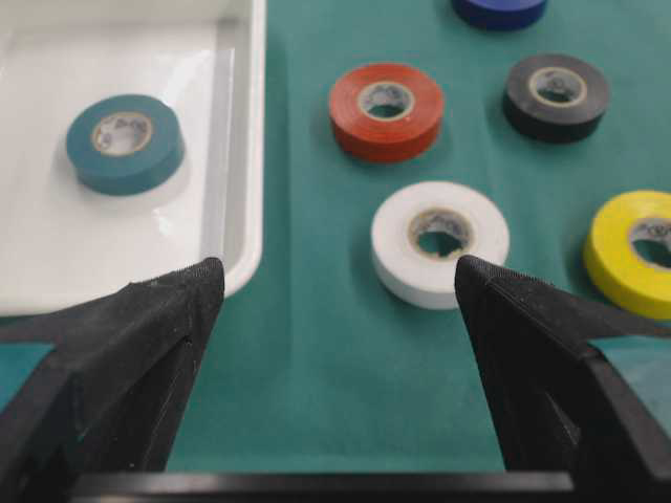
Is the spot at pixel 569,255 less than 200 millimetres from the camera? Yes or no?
No.

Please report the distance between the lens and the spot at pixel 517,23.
Maybe 490 millimetres.

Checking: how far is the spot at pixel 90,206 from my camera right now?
I'd say 411 millimetres.

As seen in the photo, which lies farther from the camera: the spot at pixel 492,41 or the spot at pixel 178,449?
The spot at pixel 492,41 sits farther back.

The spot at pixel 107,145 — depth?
The spot at pixel 107,145 sits about 421 millimetres away.

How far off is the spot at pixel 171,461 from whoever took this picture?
It's about 325 millimetres away.

